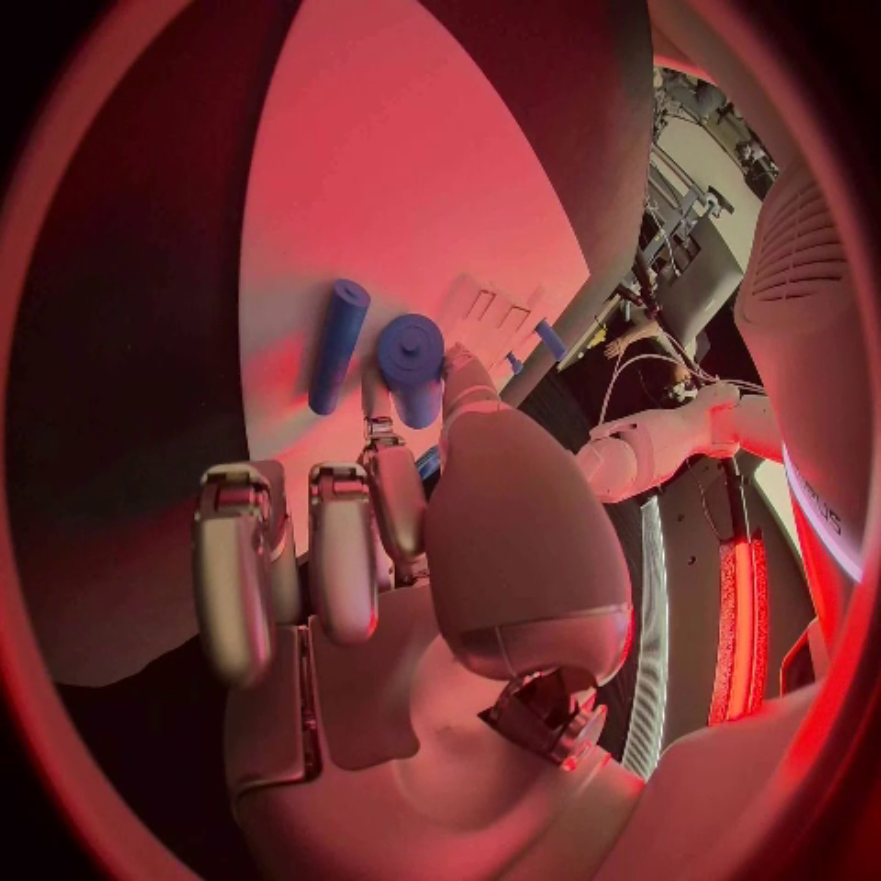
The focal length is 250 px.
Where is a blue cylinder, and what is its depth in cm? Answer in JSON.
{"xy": [336, 342], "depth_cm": 8.4}
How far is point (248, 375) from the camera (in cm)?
7.9
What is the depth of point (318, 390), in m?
0.098
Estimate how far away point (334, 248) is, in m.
0.070
